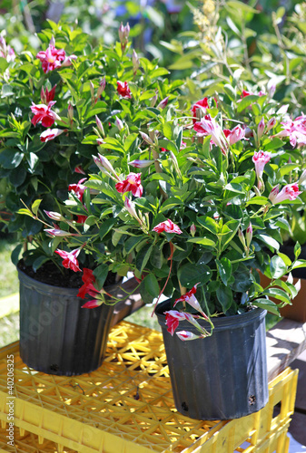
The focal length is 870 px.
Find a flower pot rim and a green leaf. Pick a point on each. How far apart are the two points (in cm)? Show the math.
Flower pot rim: at (215, 320), depth ≈ 178.9 cm
Green leaf: at (193, 274), depth ≈ 175.4 cm
Difference in the image plane ≈ 10.6 cm
Depth difference = 178.9 - 175.4 = 3.5 cm
Distance = √(difference in the image plane² + depth difference²) = √(10.6² + 3.5²) = 11.2 cm
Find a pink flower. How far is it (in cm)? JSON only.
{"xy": [261, 163], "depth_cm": 172.7}
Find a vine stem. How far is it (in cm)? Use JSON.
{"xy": [170, 270], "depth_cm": 176.0}
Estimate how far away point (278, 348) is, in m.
2.117
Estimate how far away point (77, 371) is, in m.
2.109
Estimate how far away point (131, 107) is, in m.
2.044
